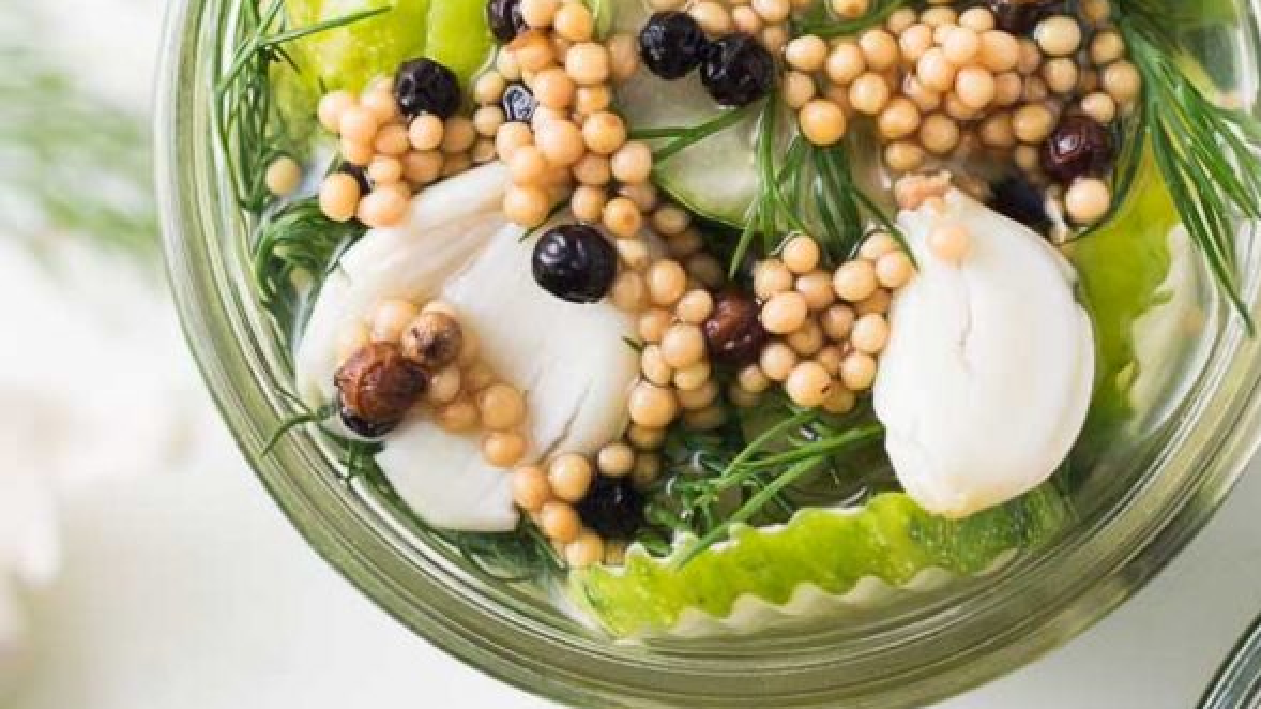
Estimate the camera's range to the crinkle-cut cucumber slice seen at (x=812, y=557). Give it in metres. 0.265 metres
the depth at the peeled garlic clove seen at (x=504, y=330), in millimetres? 274 millimetres
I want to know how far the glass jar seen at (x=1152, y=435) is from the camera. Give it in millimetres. 279 millimetres
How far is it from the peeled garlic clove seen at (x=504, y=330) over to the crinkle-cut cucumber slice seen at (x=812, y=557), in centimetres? 2.9 centimetres
